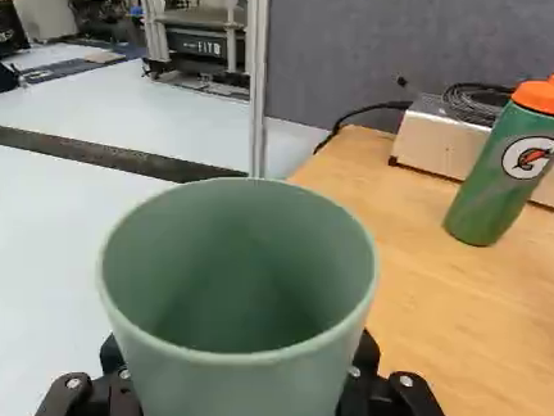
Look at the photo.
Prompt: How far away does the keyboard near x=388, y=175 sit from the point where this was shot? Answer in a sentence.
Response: This photo doesn't show any keyboard.

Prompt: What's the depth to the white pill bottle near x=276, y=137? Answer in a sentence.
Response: I don't see any white pill bottle in this image.

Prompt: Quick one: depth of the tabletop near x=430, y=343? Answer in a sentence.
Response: It's 32.7 centimeters away.

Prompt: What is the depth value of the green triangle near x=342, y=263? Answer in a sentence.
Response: I'd need a view that shows the green triangle, and this one doesn't.

